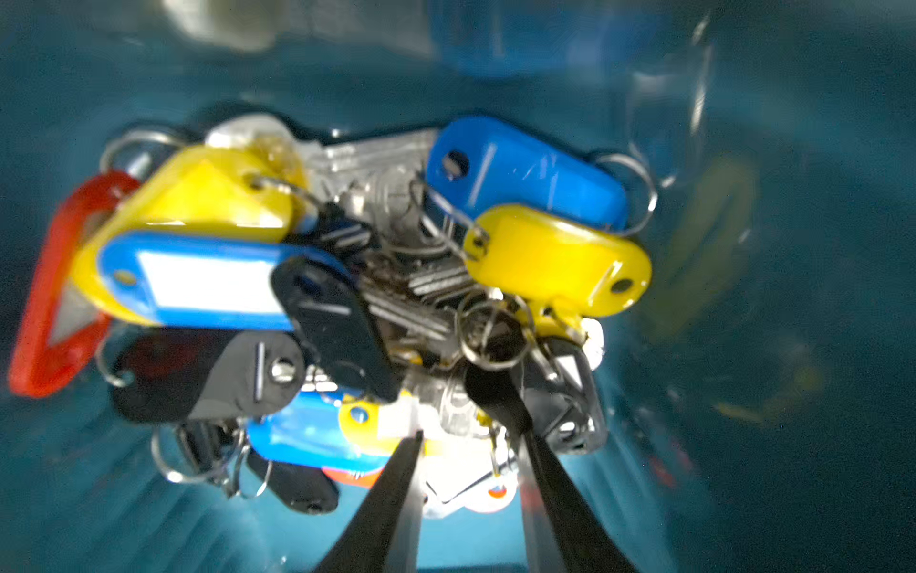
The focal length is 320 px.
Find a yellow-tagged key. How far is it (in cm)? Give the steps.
Location: (570, 267)
Endpoints: (544, 302), (569, 222)
Size in the image = sqrt((569 - 544)^2 + (302 - 222)^2) = 84 px
True size ≈ 1.8 cm
Distance = focal length * true size / size in the image = 320 * 1.8 / 84 = 6.9 cm
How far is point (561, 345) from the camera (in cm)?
8.2
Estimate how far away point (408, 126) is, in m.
0.071
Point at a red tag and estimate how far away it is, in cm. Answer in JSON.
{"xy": [100, 196], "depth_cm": 6.7}
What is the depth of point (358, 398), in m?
0.085
